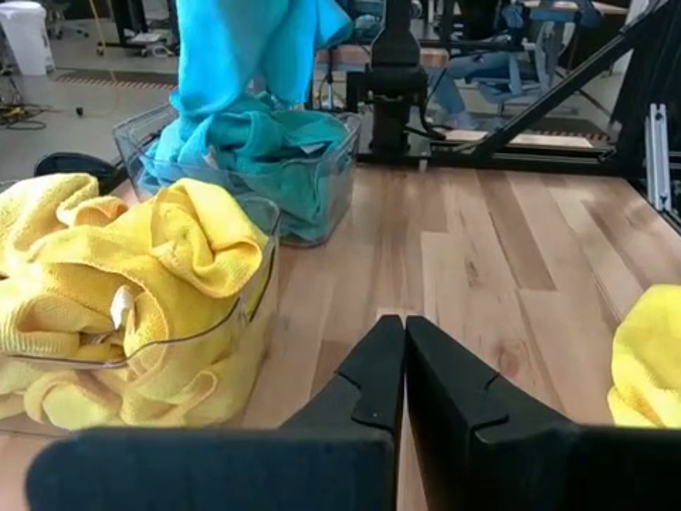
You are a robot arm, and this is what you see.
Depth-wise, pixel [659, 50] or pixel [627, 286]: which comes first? pixel [627, 286]
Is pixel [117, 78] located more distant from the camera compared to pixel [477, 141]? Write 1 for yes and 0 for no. 1
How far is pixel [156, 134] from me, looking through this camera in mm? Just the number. 572
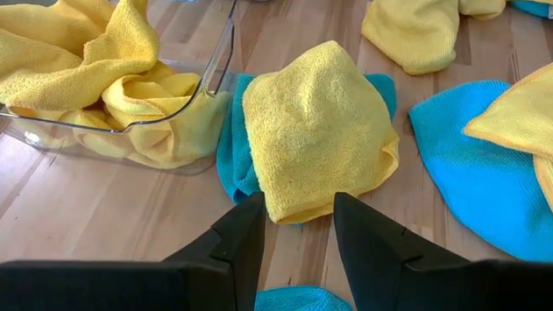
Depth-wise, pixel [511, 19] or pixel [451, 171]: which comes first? pixel [451, 171]
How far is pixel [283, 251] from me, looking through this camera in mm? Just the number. 246
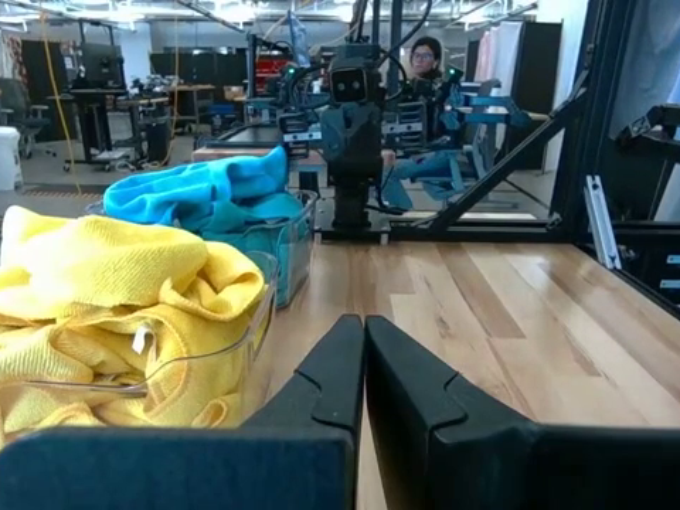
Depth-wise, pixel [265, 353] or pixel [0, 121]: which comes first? pixel [265, 353]
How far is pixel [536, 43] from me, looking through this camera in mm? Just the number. 3188
